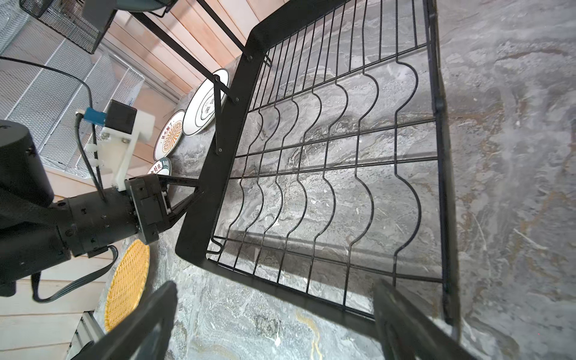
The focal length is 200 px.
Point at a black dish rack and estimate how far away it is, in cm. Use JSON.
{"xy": [331, 99], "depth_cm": 28.6}
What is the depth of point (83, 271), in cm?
59.8
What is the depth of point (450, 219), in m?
0.16
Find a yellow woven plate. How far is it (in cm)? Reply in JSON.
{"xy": [129, 280], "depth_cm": 46.7}
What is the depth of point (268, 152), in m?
0.33
